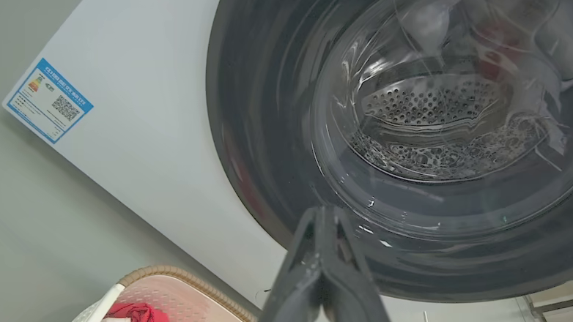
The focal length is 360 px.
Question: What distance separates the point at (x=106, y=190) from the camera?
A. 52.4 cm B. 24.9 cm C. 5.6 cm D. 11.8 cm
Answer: A

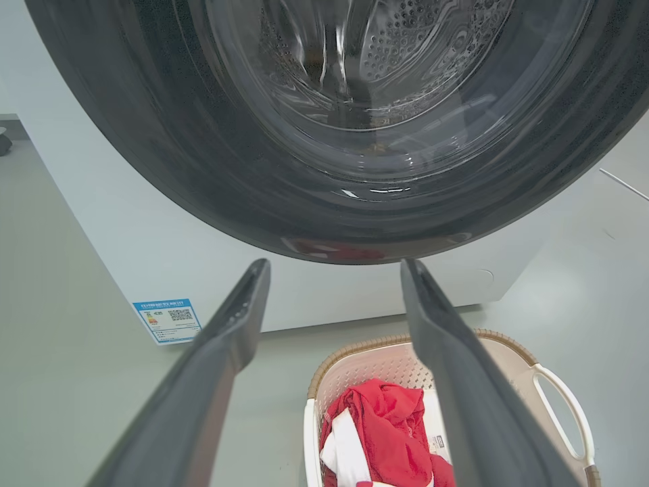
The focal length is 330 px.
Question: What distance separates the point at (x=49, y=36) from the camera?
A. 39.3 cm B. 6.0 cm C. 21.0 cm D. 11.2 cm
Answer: C

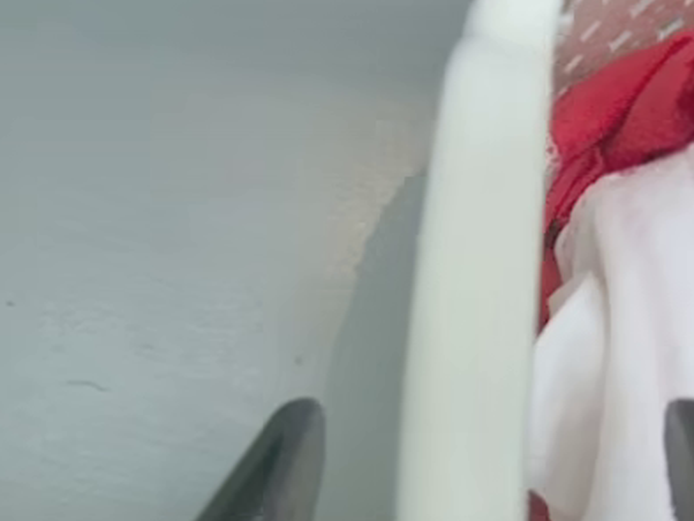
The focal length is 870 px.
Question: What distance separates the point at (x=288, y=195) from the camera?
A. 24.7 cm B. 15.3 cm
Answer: A

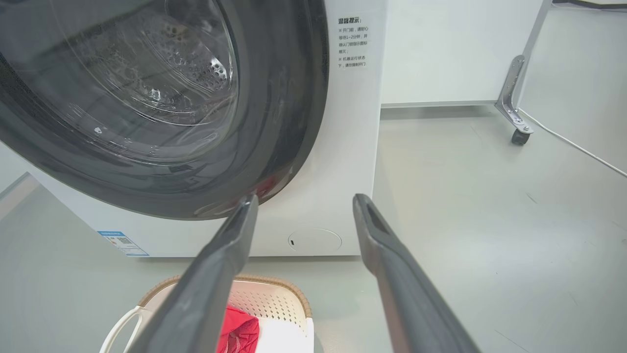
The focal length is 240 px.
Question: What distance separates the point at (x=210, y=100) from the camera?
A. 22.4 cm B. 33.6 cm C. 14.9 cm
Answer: B

